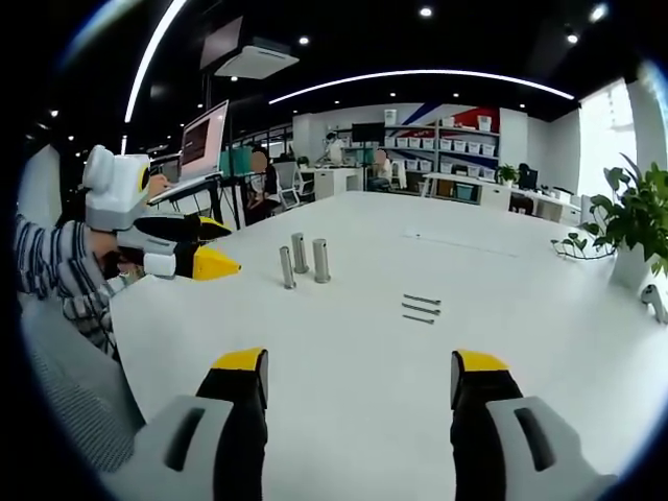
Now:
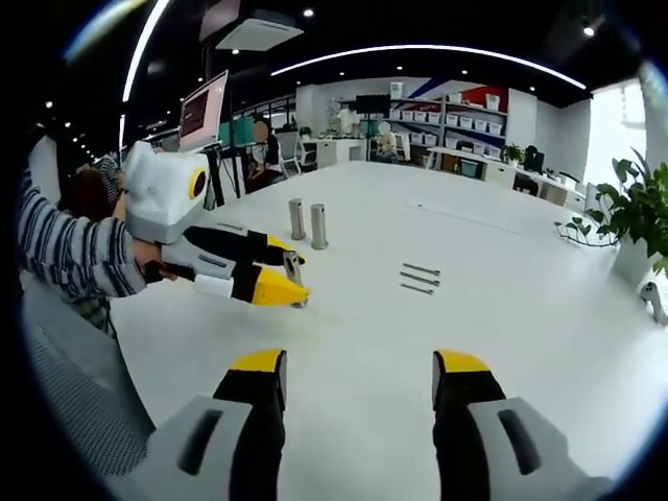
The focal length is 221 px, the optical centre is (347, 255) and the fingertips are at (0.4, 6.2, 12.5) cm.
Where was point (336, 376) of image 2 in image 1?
[341, 402]
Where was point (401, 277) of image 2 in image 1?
[402, 308]
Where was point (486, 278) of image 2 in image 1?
[486, 302]
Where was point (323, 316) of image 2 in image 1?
[326, 347]
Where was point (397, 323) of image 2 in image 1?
[399, 352]
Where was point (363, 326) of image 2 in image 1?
[367, 356]
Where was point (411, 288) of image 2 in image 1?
[413, 318]
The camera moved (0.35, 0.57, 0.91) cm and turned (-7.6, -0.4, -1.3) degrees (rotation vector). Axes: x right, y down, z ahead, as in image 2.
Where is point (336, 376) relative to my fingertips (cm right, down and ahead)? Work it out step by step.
Same point in image 1: (341, 402)
Lens distortion: too large to triangulate
Estimated depth: about 15.7 cm
Right of the camera: about -0.9 cm
Down from the camera: about 9.7 cm
Offset = (right, down, depth) - fingertips = (-0.9, 9.7, 15.7) - (0.4, 6.2, 12.5) = (-1.3, 3.5, 3.2) cm
Between the fingers? no
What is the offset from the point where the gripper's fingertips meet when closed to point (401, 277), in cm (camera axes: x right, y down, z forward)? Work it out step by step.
Same point in image 1: (402, 308)
Lens distortion: small
With the camera's turn undone = (402, 308) rotated by (7.6, 0.4, 1.3) degrees = (402, 279)
Disparity in y = 279 - 277 = 2 px, too small to triangulate
Estimated depth: about 26.7 cm
Right of the camera: about 6.7 cm
Down from the camera: about 2.7 cm
Offset = (right, down, depth) - fingertips = (6.7, 2.7, 26.7) - (0.4, 6.2, 12.5) = (6.3, -3.5, 14.2) cm
Between the fingers? no
